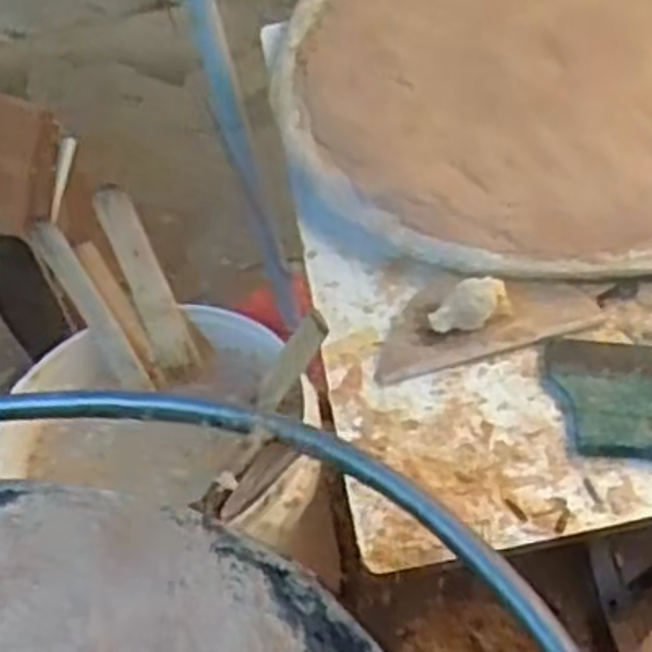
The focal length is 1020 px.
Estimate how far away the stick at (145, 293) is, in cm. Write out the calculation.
Opposite edges: (106, 188), (186, 373)
Physical span ≈ 19.1 cm
Apparent span = sqrt((186 - 106)^2 + (373 - 188)^2) = 202 px
Depth = focal length * physical span / apparent span = 1020 * 19.1 / 202 = 96.4 cm
